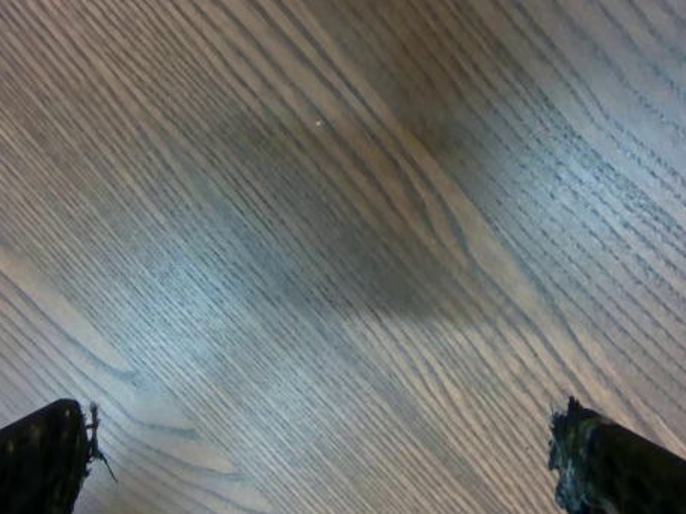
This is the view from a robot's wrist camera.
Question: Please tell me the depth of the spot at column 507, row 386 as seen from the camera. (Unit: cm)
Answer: It's roughly 20cm from the lens.

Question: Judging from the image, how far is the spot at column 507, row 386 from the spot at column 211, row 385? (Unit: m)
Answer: I'd say 0.13m.

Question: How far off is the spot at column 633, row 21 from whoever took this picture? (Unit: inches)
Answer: Around 6in.

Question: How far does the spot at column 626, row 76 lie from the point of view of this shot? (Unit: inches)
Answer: Maybe 6in.

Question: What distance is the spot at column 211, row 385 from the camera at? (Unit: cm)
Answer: Roughly 22cm.

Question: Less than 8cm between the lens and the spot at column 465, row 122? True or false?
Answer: False.

